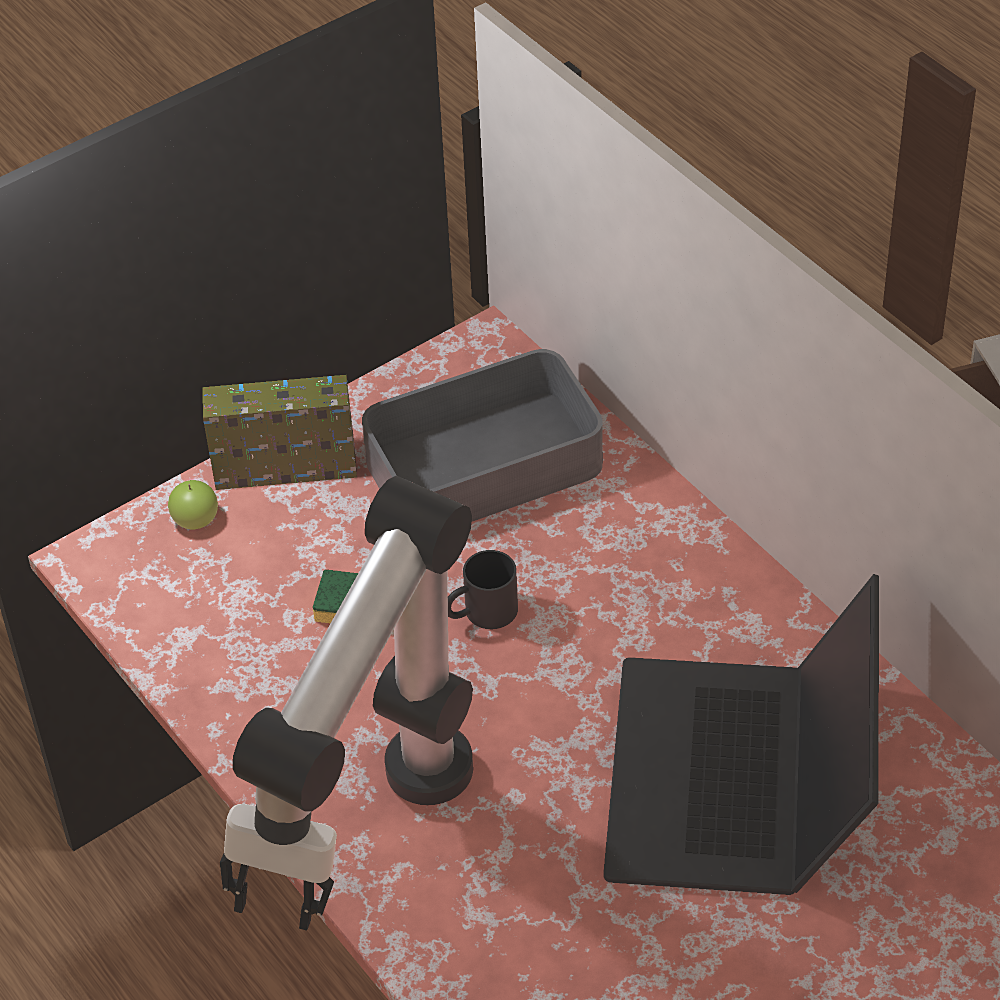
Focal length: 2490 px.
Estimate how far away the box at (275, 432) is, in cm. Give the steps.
Real size ≈ 20.4 cm
Edge pixels: (207, 438), (351, 426)
Size in pixels = √((351 - 207)² + (438 - 426)²) = 144 px
Distance from the camera = focal length · real size / size in pixels = 2490 · 20.4 / 144 = 352.8 cm
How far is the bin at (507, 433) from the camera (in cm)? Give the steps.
Real size ≈ 33.0 cm
Edge pixels: (374, 478), (593, 405)
Size in pixels = √((593 - 374)² + (478 - 405)²) = 231 px
Distance from the camera = focal length · real size / size in pixels = 2490 · 33.0 / 231 = 355.7 cm
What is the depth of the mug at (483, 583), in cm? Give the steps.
Real size ≈ 10.3 cm
Edge pixels: (483, 551), (483, 627)
Size in pixels = 627 - 551 = 76 px
Distance from the camera = focal length · real size / size in pixels = 2490 · 10.3 / 76 = 337.5 cm
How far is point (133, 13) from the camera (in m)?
5.837
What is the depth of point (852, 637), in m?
3.167
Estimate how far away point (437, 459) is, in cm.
361.3
